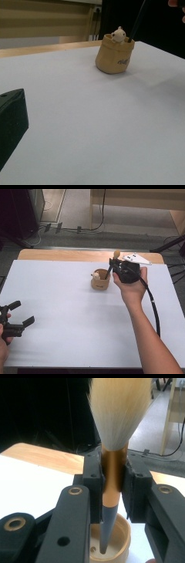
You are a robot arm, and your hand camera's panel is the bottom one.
[request] Is the cup @ [119, 541] further away from the camera than the brush @ [119, 420]? Answer yes or no.
[reply] Yes.
[request] Give me the range from the camera to the point at [81, 483]. Tell me briefly.
[reply] Depth: 90 mm.
[request] whether the point at [163, 387] is farther from the viewer than the point at [161, 522]
Answer yes or no.
[reply] Yes.
[request] Give me the range from the camera to the point at [147, 555]. Tell me briefly.
[reply] The point at [147, 555] sits about 236 mm away.
[request] Give the depth of the point at [128, 482] relative to the camera. Tell me briefly.
[reply] Approximately 86 mm.
[request] Does the point at [95, 463] lie farther from the camera than the point at [75, 430]? Answer yes or no.
[reply] No.
